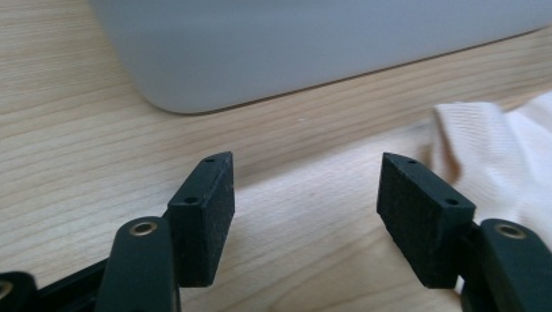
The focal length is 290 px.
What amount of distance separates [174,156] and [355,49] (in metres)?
0.101

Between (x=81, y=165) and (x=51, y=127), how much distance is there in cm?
2.8

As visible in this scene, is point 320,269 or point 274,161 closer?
point 320,269

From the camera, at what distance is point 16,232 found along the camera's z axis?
110mm

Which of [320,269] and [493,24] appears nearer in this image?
[320,269]

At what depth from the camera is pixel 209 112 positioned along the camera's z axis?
14.7cm

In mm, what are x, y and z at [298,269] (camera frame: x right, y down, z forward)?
(9, 43, 110)

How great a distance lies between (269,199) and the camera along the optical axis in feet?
0.409

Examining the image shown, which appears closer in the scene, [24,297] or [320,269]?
[24,297]

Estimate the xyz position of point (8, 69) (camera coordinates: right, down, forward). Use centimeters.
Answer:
(-13.8, -4.4, 15.2)

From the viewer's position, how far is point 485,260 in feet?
0.197

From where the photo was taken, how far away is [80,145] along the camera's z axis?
0.132m

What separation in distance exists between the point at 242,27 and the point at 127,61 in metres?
0.051

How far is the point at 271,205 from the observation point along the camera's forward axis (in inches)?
4.84

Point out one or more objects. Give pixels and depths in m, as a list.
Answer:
- sock [513,151]: 0.124 m

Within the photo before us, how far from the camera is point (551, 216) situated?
12.0 centimetres

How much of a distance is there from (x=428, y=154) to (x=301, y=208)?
0.235 ft

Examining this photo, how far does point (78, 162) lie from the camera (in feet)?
0.418
